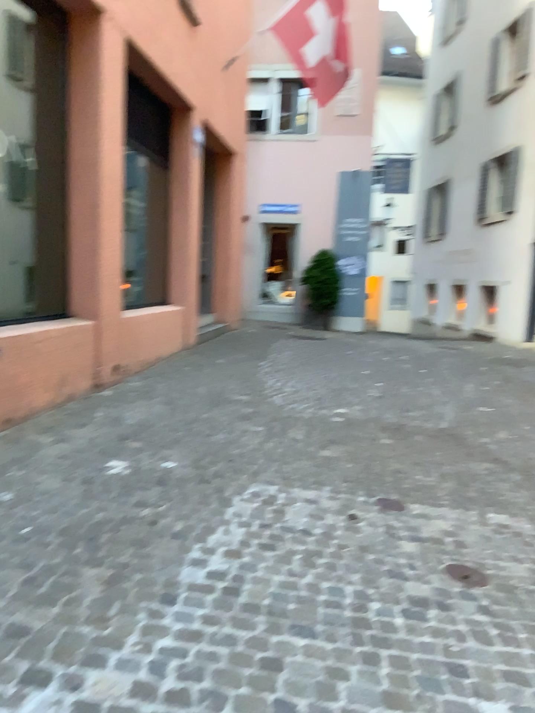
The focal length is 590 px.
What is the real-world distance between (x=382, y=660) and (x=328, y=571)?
612 mm

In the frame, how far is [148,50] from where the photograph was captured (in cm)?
192

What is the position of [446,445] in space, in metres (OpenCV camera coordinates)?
(1.48, 0.80, 4.89)

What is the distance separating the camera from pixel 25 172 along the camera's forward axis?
4.62m

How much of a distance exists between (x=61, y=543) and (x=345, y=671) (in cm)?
136

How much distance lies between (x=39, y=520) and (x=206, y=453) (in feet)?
4.71

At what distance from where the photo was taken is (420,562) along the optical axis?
9.37 feet

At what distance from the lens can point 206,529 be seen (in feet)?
9.61

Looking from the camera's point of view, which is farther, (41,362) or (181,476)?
(41,362)

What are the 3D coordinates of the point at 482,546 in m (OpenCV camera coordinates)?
(1.14, 1.04, 3.13)

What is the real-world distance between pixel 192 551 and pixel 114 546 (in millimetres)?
350

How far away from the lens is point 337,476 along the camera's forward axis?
12.9ft

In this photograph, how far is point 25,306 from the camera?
189 inches

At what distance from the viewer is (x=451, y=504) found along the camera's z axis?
3668mm

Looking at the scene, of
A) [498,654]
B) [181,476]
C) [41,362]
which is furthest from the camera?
[41,362]

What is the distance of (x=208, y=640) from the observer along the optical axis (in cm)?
207

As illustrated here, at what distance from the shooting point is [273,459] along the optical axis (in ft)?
13.6

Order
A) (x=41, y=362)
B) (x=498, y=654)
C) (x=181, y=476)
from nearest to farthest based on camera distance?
(x=498, y=654) < (x=181, y=476) < (x=41, y=362)

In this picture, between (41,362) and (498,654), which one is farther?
(41,362)

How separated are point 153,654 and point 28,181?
389cm

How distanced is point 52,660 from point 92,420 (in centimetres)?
277

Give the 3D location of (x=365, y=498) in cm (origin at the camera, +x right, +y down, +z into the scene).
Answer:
(60, 91, 359)
